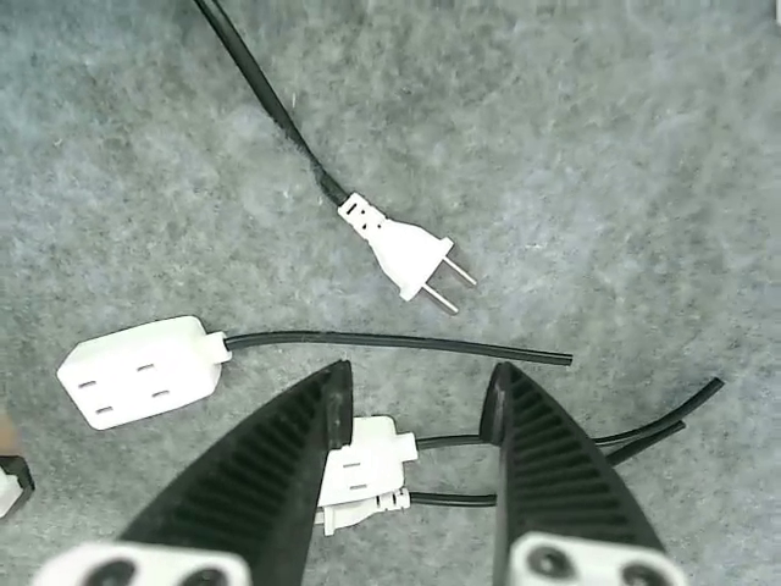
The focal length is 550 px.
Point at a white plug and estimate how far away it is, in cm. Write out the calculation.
Pixel: (150, 369)
Opposite edges: (133, 327), (157, 413)
Apparent size = √((157 − 133)² + (413 − 327)²) = 89 px
Physical size ≈ 3.3 cm
Distance from the camera = focal length × physical size ÷ apparent size = 550 × 3.3 ÷ 89 = 20.4 cm
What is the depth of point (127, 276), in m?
0.20
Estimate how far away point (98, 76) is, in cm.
17.1
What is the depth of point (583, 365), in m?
0.22
